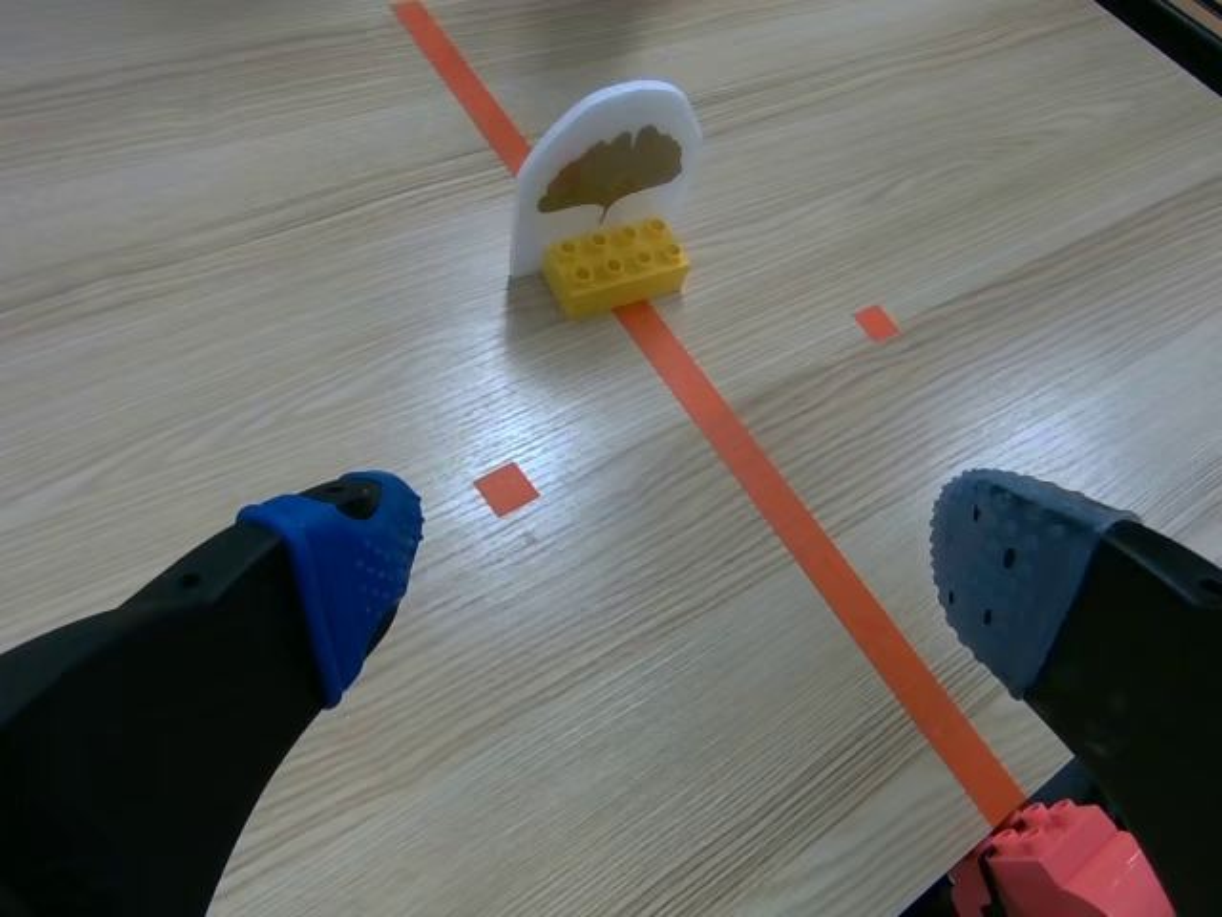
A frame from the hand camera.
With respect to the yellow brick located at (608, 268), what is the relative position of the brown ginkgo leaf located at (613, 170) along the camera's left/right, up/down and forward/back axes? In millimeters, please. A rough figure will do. right by 3 millimetres, up by 36 millimetres and back by 27 millimetres
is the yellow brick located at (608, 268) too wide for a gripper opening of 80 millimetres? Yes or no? no
